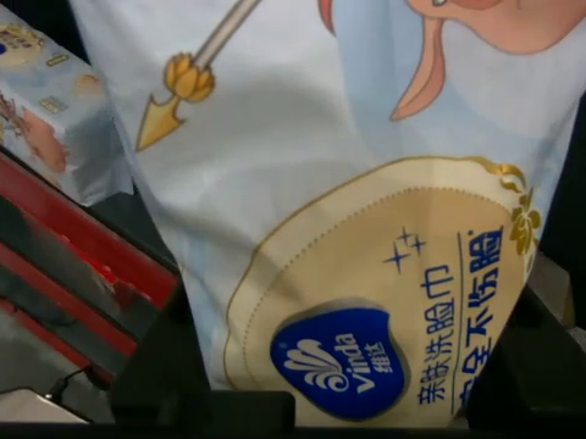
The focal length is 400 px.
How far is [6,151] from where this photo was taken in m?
0.385

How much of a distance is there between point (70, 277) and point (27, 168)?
426 mm

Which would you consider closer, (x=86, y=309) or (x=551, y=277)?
(x=551, y=277)

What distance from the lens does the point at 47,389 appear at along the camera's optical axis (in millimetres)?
1051

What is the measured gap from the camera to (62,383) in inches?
40.37

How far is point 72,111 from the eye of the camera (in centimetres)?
31.5

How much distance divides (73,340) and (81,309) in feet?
1.263

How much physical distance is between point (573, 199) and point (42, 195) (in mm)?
556

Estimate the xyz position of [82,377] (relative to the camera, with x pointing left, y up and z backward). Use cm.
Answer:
(54.4, -41.0, -104.9)

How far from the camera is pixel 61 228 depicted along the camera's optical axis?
1.300ft

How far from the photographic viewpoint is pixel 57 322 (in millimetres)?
1064

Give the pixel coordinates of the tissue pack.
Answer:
[370, 183]

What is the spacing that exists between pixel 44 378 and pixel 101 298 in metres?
0.519

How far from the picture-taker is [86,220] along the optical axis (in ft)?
1.254

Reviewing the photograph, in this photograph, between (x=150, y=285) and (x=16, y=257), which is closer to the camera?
(x=150, y=285)

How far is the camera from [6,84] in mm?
311

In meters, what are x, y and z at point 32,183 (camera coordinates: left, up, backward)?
(0.247, 0.034, -0.387)

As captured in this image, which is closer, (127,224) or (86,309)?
(127,224)
